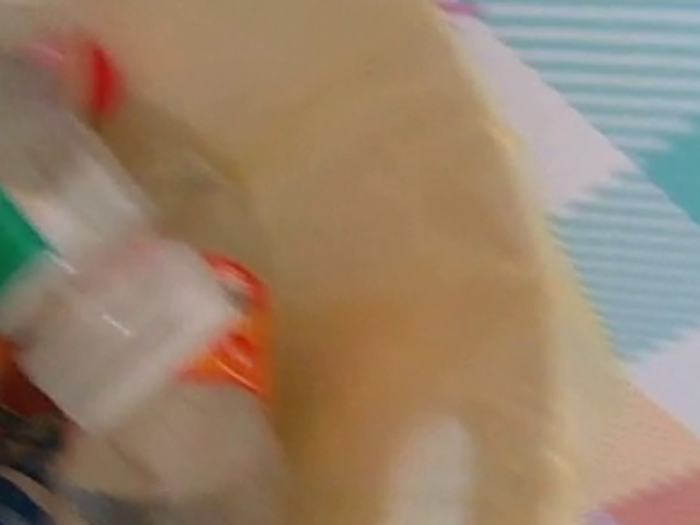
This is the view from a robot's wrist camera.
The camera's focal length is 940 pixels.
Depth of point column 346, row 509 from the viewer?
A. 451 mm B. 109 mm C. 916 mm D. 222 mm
D. 222 mm
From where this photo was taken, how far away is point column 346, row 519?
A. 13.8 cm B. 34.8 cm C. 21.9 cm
C. 21.9 cm
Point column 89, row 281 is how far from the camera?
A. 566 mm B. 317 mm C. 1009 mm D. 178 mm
D. 178 mm
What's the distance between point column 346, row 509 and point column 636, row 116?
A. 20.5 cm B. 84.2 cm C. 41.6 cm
A. 20.5 cm
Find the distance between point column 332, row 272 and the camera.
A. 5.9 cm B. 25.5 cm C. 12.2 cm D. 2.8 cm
B. 25.5 cm
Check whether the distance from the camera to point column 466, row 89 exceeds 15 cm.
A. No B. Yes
B. Yes
